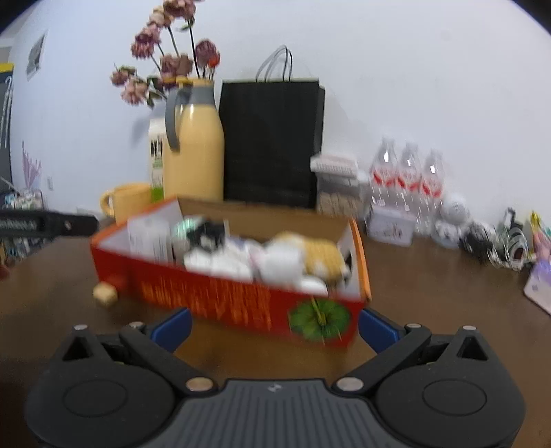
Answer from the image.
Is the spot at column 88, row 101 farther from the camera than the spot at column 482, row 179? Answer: yep
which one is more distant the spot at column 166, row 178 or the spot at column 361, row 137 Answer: the spot at column 361, row 137
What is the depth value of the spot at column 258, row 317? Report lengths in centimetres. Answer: about 24.2 cm
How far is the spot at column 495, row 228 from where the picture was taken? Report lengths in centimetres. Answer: about 52.8 cm
